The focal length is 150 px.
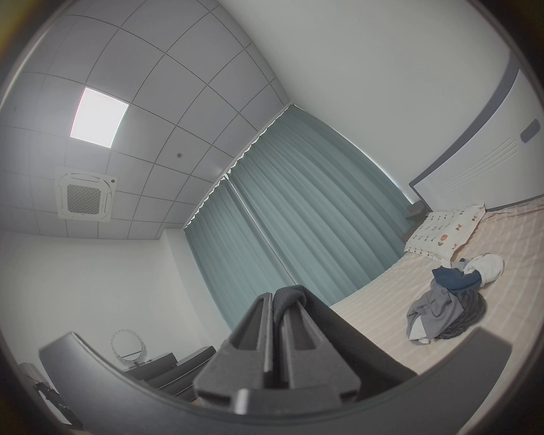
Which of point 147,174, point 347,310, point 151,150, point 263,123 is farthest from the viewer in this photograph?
point 263,123

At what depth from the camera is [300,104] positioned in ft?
5.956

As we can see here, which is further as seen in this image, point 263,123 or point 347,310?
point 263,123

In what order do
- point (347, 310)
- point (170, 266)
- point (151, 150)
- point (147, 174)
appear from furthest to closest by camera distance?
point (170, 266)
point (147, 174)
point (151, 150)
point (347, 310)

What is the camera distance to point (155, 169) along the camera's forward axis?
1.630 meters

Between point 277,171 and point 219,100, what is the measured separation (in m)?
1.213

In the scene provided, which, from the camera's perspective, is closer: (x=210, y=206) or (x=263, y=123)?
(x=263, y=123)

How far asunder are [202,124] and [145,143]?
739 millimetres

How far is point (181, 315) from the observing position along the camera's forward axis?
2010 millimetres

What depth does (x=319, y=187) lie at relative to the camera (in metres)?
1.745

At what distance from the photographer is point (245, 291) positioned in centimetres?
211.9

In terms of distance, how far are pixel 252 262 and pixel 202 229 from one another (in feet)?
4.246

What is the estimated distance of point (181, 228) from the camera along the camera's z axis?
2951mm

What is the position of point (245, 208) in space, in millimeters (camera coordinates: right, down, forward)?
(-395, -143, 2215)

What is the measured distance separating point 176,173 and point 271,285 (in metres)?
2.136

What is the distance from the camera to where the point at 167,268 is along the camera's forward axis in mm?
2429

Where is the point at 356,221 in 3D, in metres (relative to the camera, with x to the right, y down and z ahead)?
(0.958, 0.038, 1.522)

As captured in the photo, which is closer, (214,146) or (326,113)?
(326,113)

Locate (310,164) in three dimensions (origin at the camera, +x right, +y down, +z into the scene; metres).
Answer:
(0.510, -0.688, 1.810)

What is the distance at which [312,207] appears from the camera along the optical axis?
5.780 ft

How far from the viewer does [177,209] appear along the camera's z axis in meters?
2.486

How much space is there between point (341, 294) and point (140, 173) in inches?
117.45

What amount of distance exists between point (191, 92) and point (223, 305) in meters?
3.139
